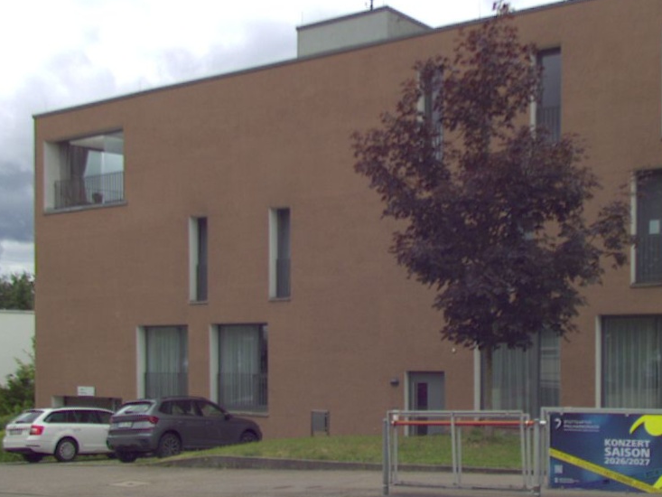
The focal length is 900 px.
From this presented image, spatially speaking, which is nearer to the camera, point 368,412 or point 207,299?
point 368,412

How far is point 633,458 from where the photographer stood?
997 cm

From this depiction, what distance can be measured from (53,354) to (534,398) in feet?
56.6

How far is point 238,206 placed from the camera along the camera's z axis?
27006 mm

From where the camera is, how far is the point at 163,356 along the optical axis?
29.0 m

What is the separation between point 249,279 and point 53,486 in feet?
34.2

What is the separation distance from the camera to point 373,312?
24.1m

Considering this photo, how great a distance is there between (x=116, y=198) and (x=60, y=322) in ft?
15.1

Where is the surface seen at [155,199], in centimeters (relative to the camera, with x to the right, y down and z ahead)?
(-551, -145, 2892)

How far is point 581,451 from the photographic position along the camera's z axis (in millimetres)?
10206

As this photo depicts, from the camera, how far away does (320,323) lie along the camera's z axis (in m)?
25.0

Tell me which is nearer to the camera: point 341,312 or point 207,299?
point 341,312

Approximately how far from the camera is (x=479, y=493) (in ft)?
37.4

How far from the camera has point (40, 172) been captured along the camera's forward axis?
32155mm

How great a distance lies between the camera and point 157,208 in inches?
1134

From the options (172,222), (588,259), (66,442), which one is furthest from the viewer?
(172,222)

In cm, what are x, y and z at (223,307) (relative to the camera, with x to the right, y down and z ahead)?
(-321, 173, 2698)

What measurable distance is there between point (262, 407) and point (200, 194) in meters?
6.59

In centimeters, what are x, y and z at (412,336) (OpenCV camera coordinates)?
(211, 223, 2338)

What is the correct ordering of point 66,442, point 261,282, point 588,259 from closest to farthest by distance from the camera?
point 588,259, point 66,442, point 261,282

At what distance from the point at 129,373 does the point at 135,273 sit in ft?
10.3

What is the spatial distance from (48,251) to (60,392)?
4.77 m

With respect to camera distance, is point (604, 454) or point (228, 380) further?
point (228, 380)
